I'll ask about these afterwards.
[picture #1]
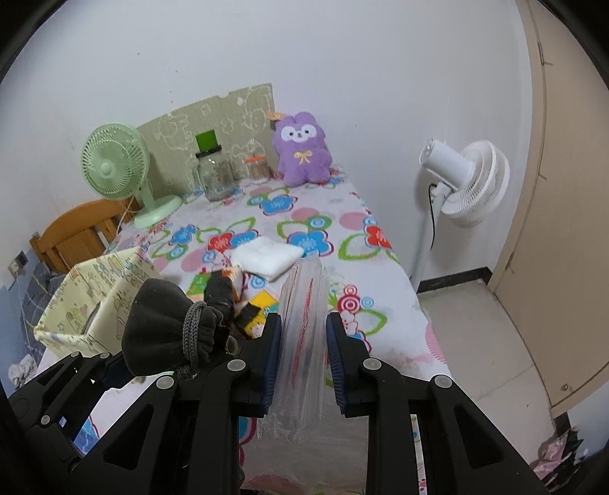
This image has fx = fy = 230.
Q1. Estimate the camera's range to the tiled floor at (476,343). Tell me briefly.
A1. 845 millimeters.

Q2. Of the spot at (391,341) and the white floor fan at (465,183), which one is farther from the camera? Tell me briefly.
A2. It would be the white floor fan at (465,183).

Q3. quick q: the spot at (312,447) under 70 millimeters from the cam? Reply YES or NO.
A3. NO

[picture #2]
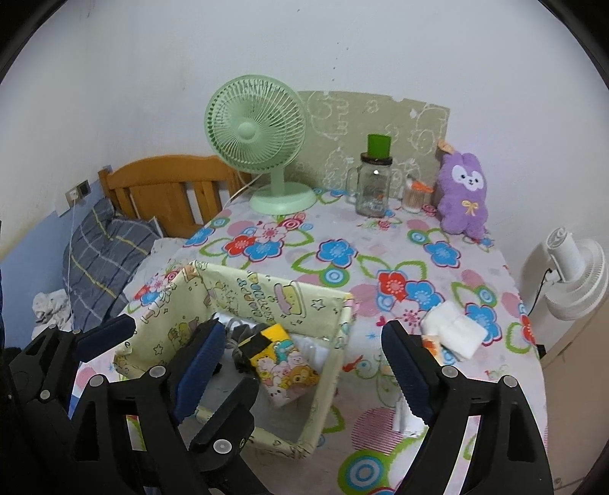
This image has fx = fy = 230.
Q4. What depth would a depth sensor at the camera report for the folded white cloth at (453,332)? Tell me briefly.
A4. 248 millimeters from the camera.

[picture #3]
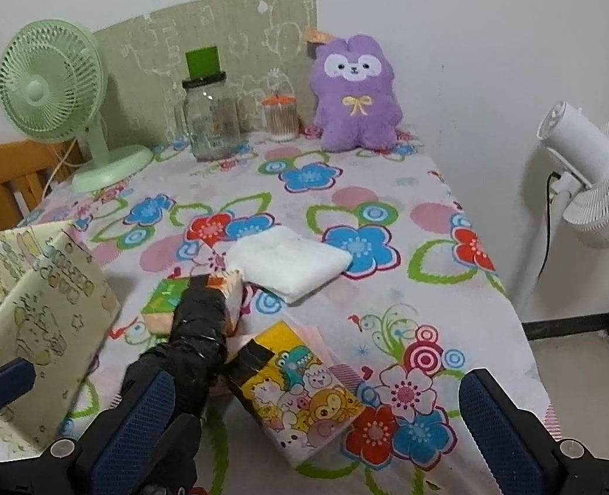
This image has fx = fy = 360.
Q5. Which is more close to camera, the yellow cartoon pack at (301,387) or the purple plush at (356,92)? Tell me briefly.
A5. The yellow cartoon pack sits closer.

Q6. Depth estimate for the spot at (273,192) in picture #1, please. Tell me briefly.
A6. Approximately 558 millimeters.

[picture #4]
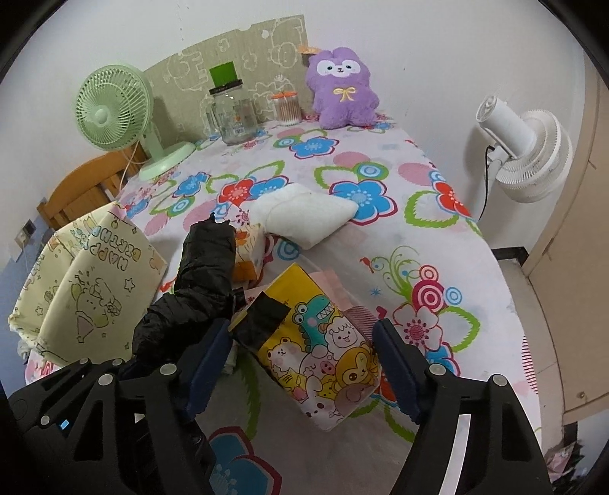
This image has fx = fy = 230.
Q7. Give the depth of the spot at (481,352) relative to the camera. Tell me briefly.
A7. 121 millimeters.

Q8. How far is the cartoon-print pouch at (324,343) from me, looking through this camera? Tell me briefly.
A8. Close to 106 millimeters.

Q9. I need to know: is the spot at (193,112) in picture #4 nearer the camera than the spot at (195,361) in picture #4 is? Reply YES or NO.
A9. NO

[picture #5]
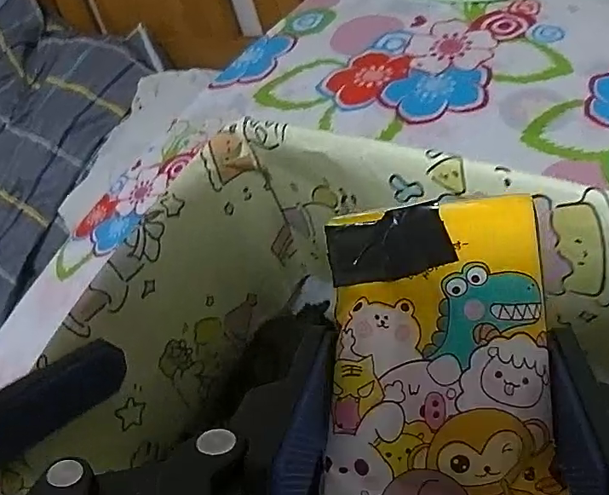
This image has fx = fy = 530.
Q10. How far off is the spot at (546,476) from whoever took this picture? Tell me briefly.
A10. The spot at (546,476) sits about 88 millimeters away.

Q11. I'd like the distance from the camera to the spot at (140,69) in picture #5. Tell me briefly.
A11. 862 millimeters.

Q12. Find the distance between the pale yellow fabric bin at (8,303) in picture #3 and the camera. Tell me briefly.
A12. That's 166 millimeters.

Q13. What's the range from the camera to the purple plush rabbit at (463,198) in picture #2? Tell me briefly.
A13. Roughly 426 millimeters.

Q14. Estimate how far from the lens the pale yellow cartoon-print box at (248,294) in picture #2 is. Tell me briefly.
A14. That's 254 millimeters.

